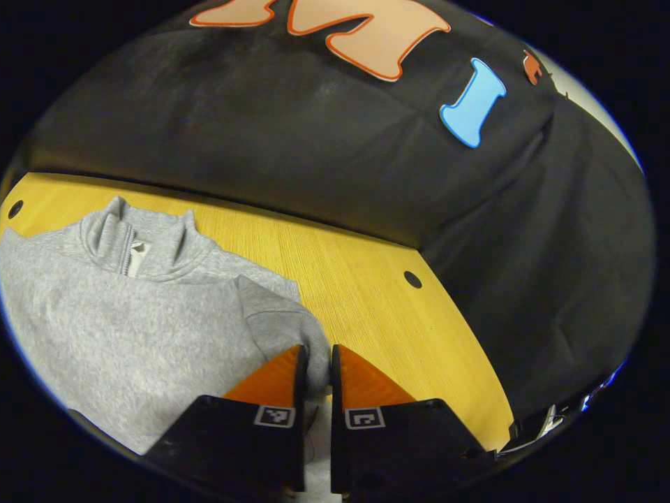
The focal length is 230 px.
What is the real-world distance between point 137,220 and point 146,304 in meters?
0.130

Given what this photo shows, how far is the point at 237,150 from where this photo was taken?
256 millimetres

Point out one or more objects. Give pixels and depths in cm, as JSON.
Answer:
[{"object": "yellow wood table", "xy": [366, 293], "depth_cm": 32.9}, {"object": "sleeve", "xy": [279, 318], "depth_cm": 16.5}]

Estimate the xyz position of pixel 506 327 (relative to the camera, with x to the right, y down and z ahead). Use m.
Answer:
(0.448, 0.219, 0.421)

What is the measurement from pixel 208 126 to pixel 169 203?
134 millimetres

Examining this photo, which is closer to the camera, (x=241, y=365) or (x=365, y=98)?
(x=241, y=365)

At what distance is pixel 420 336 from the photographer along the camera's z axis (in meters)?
0.311

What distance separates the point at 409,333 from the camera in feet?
0.992

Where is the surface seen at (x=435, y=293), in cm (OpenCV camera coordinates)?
(22.7, 10.6, 45.8)

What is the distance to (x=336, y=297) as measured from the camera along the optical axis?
0.286m

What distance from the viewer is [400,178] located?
36.6cm

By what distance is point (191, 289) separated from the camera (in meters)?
0.163

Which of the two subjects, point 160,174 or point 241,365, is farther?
point 160,174

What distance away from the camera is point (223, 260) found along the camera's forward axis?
21.4 cm

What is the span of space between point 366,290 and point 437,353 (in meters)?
0.169

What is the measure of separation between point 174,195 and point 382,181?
1.109 ft

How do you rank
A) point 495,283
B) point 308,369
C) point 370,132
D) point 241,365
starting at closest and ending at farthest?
point 308,369 < point 241,365 < point 370,132 < point 495,283

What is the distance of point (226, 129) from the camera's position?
0.741 ft
